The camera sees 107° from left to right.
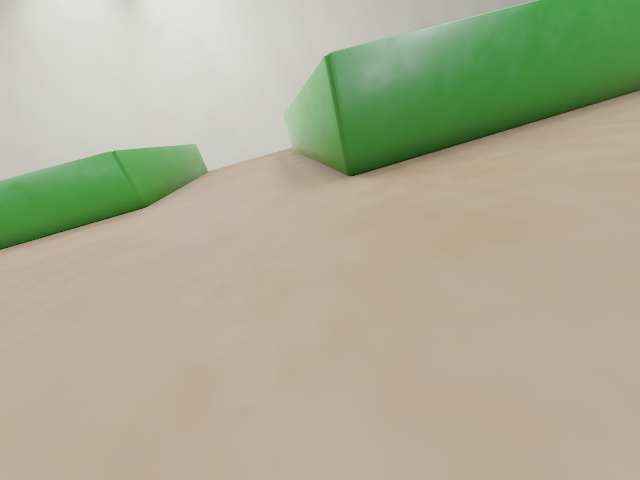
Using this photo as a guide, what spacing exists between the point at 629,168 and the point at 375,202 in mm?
186

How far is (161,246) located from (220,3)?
240.8 centimetres

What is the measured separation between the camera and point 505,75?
1.162ft

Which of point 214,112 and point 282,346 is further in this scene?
point 214,112

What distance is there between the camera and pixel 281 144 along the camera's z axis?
226.1 centimetres

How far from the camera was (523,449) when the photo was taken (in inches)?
2.38

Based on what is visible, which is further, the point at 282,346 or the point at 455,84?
the point at 455,84

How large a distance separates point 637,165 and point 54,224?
1017 mm

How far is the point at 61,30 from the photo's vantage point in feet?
5.551

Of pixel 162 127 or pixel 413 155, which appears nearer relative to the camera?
pixel 413 155

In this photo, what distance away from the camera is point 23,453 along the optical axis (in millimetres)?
93

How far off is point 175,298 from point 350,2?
8.828 feet

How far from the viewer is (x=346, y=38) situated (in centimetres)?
204.2

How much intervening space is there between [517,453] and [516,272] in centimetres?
7.9

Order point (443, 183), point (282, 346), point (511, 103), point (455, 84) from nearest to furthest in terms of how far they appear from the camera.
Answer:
point (282, 346)
point (443, 183)
point (455, 84)
point (511, 103)

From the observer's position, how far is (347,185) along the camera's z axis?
1.091 feet

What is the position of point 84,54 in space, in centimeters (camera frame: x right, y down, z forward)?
(-173.8, -136.9, 176.2)

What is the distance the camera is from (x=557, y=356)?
0.254 feet

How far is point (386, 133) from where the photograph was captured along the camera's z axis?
1.156ft

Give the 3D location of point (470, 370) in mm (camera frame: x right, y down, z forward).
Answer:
(50, 44, 80)

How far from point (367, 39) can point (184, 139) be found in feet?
5.962

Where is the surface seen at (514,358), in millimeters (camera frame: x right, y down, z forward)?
(65, 40, 80)

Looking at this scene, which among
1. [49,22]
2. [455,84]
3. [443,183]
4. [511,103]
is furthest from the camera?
[49,22]
